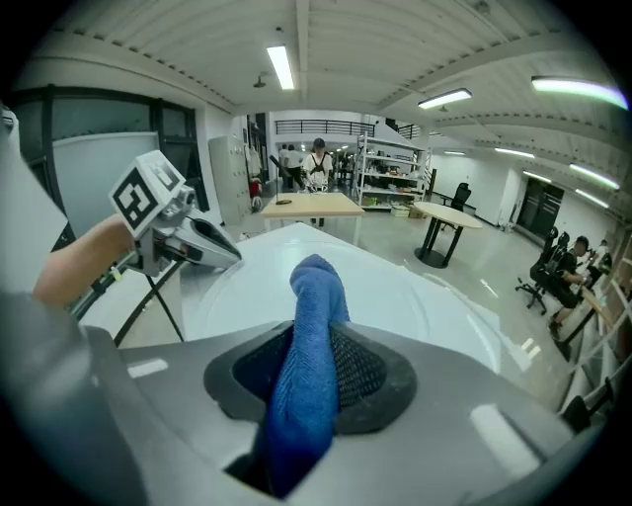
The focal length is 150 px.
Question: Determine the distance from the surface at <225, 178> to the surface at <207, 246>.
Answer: Approx. 314.3 cm.

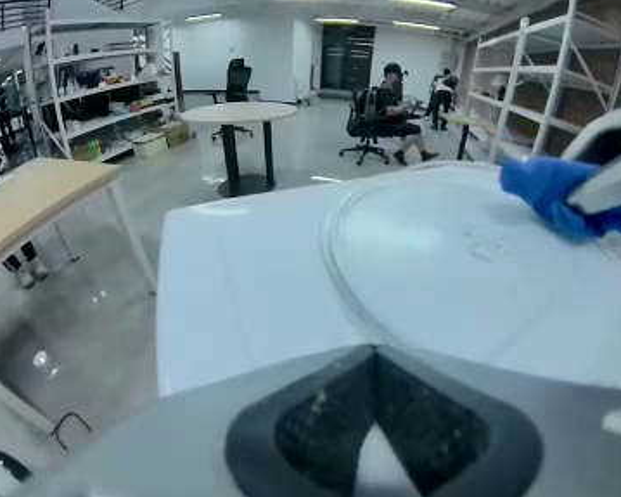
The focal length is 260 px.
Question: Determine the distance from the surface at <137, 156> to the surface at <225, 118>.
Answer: Approx. 238.7 cm.

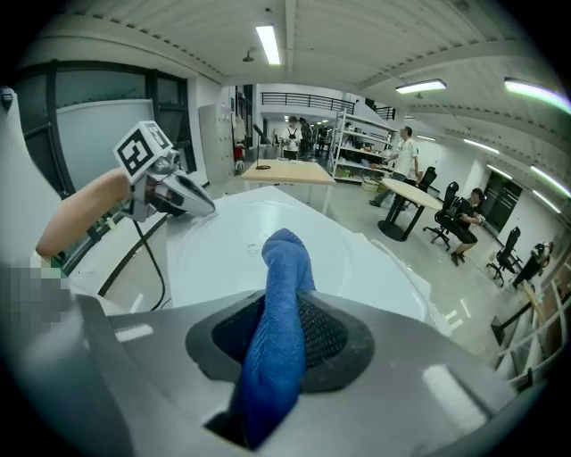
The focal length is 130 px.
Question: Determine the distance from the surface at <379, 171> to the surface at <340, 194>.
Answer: Approx. 203.6 cm.

